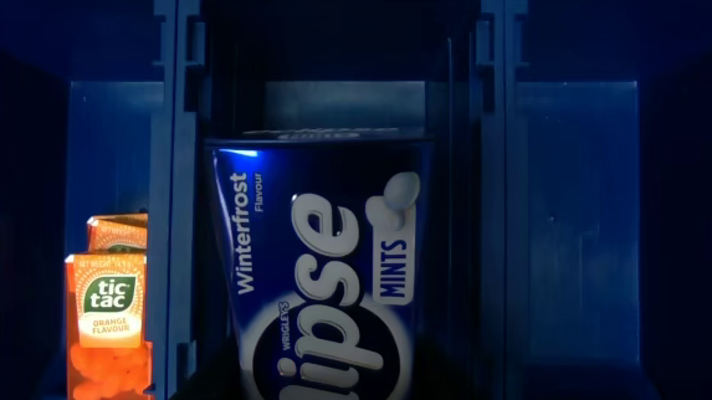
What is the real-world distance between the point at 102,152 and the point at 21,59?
1.92 inches

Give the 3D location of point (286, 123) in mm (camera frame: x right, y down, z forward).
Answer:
(-34, -37, 197)

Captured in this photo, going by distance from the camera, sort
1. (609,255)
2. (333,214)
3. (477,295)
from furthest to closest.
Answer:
1. (609,255)
2. (477,295)
3. (333,214)

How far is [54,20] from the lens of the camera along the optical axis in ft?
0.477

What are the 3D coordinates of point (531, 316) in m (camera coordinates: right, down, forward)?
(0.084, 0.056, 0.197)

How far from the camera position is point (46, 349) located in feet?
0.584

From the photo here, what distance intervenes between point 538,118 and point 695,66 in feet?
0.192

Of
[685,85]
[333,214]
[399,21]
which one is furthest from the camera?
[685,85]

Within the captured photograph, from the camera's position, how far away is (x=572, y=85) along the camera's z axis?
202mm

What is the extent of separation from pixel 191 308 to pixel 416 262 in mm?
81

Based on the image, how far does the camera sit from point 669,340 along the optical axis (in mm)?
174

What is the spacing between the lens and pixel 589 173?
7.88 inches

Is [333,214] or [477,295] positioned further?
[477,295]

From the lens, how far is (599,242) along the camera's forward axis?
0.198 meters

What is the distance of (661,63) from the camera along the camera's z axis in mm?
182

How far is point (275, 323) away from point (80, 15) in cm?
14.4

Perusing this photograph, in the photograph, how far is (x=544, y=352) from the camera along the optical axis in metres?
0.195

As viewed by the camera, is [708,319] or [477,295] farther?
[708,319]

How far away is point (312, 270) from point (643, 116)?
0.652 ft

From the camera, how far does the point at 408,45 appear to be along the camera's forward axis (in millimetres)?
164

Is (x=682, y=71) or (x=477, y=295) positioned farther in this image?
(x=682, y=71)

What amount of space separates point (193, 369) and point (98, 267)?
0.221 ft

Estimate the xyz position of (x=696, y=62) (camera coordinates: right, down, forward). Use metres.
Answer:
(0.134, -0.054, 0.166)
